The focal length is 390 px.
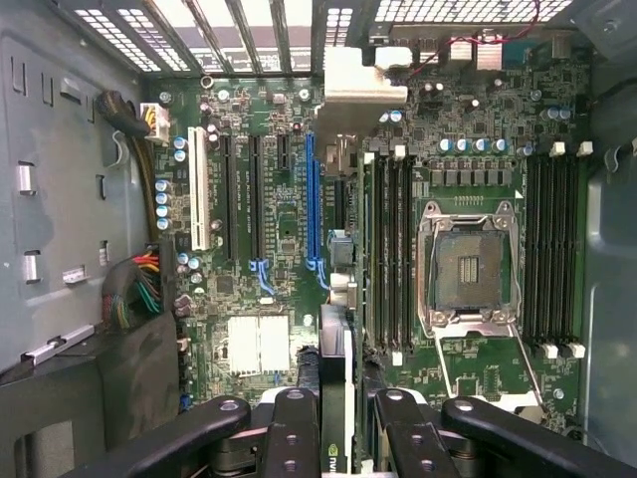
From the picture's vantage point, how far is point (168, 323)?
25.9cm

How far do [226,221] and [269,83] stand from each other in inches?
4.12

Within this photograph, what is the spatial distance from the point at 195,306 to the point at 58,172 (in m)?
0.136

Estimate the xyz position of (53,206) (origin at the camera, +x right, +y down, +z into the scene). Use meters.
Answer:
(-0.126, -0.018, 0.185)

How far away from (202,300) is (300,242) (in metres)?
0.084

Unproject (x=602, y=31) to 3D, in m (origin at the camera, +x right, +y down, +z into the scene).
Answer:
(0.166, -0.123, 0.225)

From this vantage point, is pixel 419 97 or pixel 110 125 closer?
pixel 110 125

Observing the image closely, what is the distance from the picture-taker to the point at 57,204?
0.188m

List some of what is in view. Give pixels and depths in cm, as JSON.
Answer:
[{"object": "gpu", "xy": [335, 344], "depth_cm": 13.7}, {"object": "green motherboard", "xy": [258, 299], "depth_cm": 29.2}, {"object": "empty CPU socket", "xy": [468, 264], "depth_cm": 29.3}]

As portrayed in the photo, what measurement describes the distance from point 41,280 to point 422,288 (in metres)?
0.236

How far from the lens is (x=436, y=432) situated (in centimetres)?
8.6

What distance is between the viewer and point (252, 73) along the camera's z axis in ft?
0.903

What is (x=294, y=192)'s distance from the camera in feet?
0.944

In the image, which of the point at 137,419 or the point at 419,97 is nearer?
the point at 137,419

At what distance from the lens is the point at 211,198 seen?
286mm

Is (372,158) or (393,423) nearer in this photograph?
(393,423)

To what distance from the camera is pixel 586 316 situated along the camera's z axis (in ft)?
0.964

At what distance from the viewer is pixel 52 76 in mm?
185
